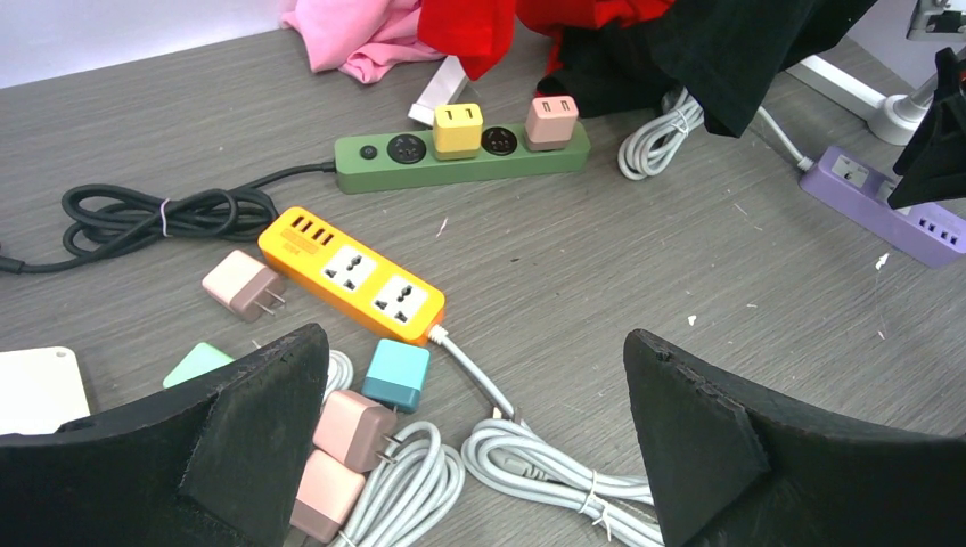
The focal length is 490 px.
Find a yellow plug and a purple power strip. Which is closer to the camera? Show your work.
Yellow plug: at (457, 119), depth: about 42.0 cm
Purple power strip: at (850, 187), depth: about 50.0 cm
Comparison: 42.0 < 50.0
Answer: yellow plug
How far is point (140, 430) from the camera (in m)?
0.069
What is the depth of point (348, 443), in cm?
32.2
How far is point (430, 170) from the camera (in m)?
0.457
